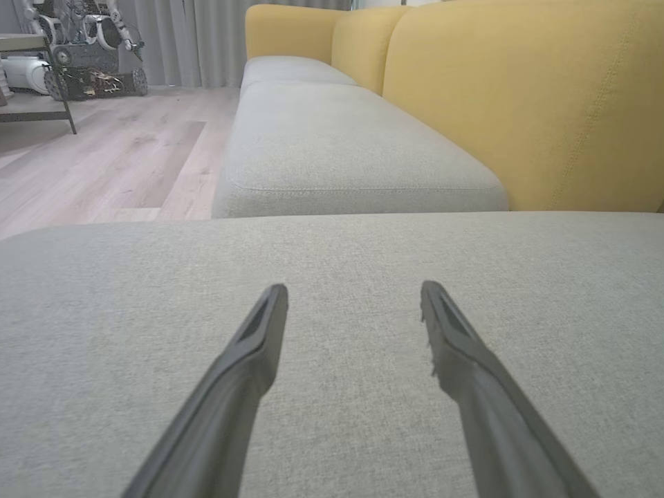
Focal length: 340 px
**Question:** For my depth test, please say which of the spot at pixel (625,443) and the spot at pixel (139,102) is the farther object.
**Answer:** spot at pixel (139,102)

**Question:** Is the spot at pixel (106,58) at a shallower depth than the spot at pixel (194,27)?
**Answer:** yes

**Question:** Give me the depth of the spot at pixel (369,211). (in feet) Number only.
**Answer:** 1.9

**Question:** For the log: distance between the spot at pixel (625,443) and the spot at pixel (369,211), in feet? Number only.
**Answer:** 1.5

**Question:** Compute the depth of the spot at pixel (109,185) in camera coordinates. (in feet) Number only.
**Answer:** 4.4

